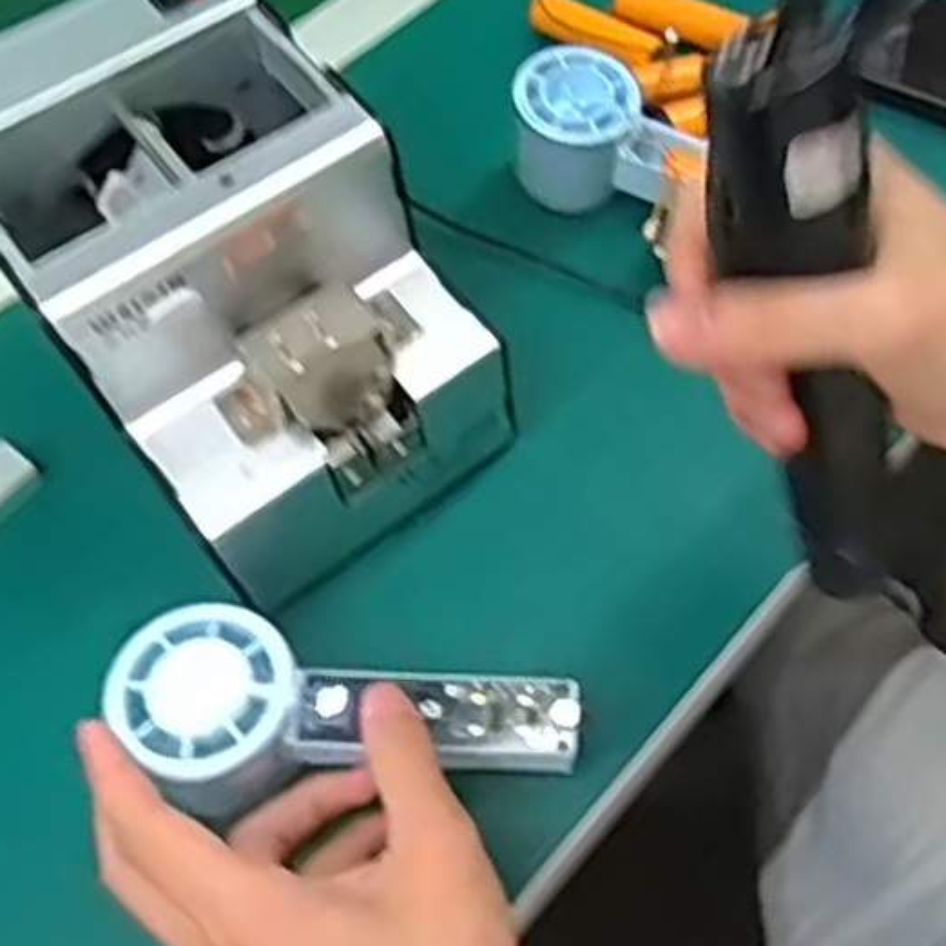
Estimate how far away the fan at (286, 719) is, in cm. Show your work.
Opposite edges: (107, 667), (571, 770)
Physical span ≈ 16.2 cm
Span in pixels = √((571 - 107)² + (770 - 667)²) = 475 px
Focal length ≈ 1180 px
Distance from the camera = focal length · physical span / span in pixels = 1180 · 16.2 / 475 = 40.2 cm
